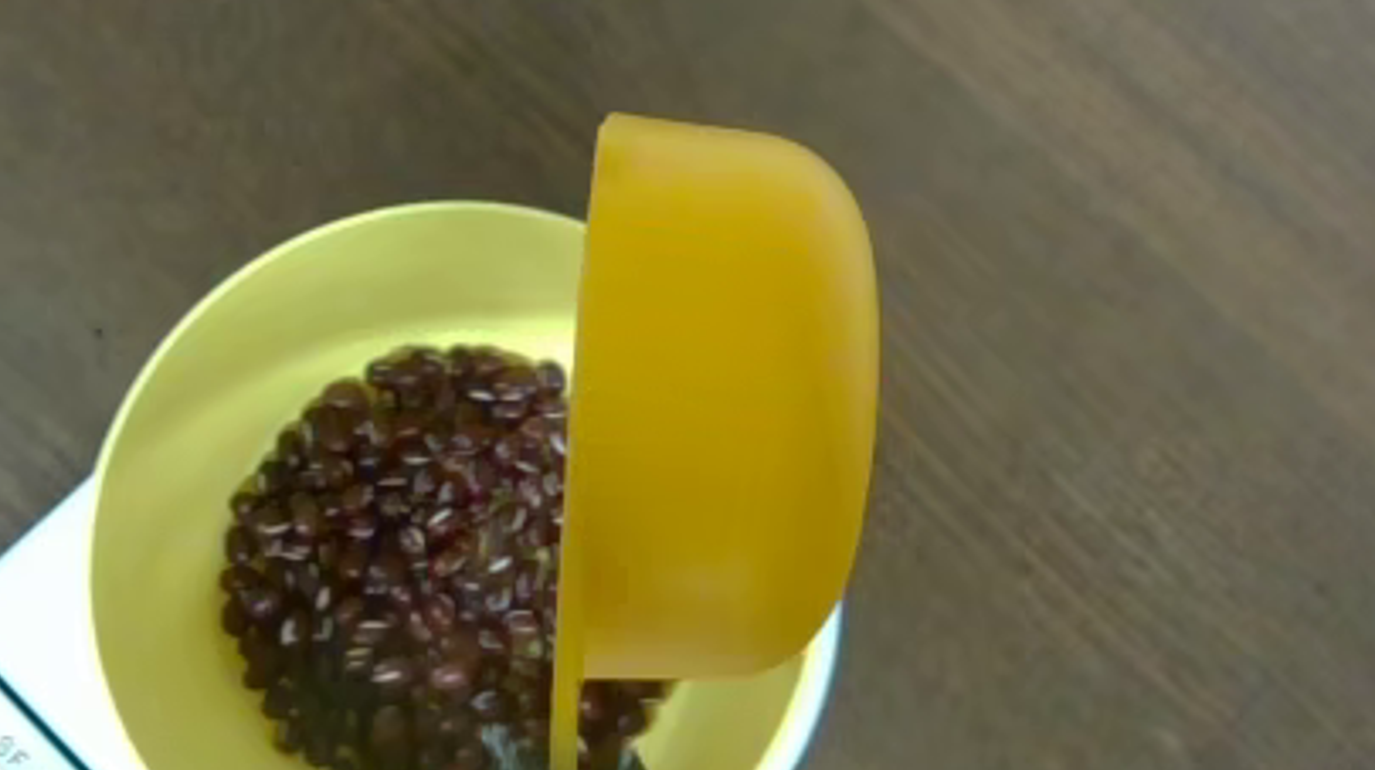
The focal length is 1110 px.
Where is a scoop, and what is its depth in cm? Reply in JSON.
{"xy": [721, 401], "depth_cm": 10.5}
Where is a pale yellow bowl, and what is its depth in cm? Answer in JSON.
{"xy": [449, 273], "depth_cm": 20.6}
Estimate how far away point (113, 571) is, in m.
0.177
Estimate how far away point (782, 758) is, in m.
0.174
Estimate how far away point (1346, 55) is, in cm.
32.6
